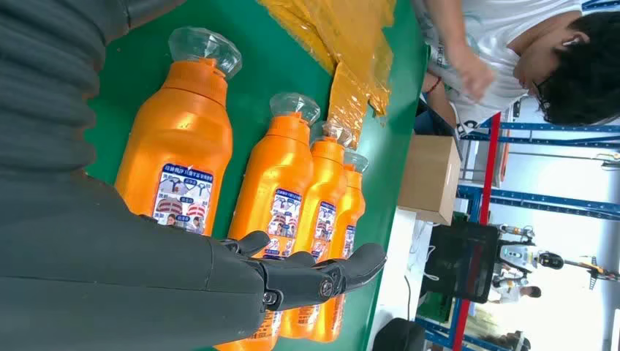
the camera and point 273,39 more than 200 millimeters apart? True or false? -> True.
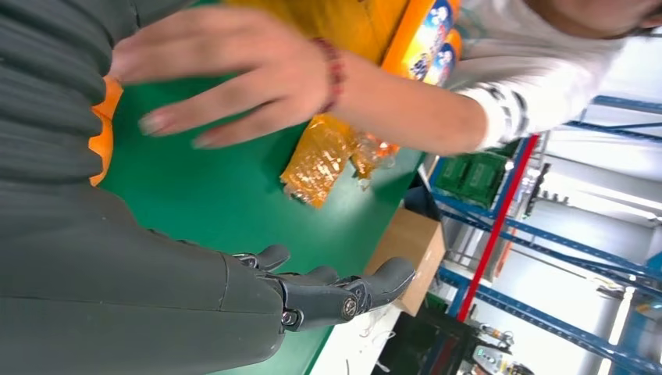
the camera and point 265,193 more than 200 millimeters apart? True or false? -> True.
